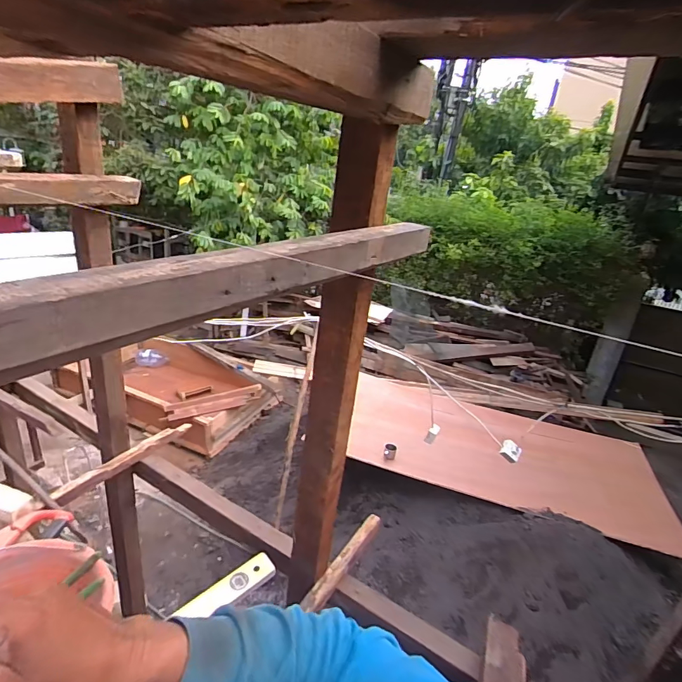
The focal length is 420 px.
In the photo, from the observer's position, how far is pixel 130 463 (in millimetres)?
1218

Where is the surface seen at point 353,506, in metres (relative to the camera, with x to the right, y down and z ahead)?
(0.084, 1.072, 2.748)

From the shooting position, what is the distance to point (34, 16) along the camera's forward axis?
0.221 metres

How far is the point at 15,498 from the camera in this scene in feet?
3.144

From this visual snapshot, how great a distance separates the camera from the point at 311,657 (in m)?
0.383

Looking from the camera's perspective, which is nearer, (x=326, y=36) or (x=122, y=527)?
(x=326, y=36)

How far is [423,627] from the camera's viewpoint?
878 mm

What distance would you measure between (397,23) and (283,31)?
163mm

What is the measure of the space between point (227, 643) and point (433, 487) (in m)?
2.399

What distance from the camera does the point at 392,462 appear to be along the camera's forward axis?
2664mm

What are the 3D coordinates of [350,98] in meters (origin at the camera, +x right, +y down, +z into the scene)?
(0.009, -0.249, 0.436)

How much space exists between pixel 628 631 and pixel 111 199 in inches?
97.10

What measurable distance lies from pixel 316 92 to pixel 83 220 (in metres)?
0.800

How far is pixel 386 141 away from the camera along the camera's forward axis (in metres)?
0.604

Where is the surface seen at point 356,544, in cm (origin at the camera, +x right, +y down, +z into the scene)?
(3.6, 47.5, 98.7)

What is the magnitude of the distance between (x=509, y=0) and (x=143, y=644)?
44.1 cm

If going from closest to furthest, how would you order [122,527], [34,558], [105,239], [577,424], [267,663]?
1. [267,663]
2. [34,558]
3. [105,239]
4. [122,527]
5. [577,424]

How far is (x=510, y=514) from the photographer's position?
2.242m

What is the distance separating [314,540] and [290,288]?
24.17 inches

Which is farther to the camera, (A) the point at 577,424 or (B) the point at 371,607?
(A) the point at 577,424

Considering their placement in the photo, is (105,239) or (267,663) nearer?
(267,663)

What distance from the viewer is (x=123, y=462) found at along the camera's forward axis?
1.216 m

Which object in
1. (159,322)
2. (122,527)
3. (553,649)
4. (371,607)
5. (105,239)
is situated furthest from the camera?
(553,649)
